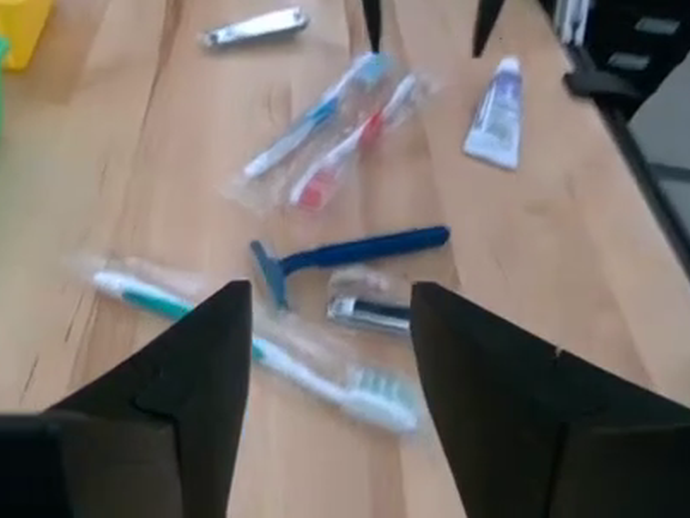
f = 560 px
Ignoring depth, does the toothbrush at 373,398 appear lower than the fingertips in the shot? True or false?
true
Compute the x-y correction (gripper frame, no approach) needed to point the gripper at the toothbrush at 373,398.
right 0.028 m, down 0.102 m
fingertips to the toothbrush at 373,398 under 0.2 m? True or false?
true
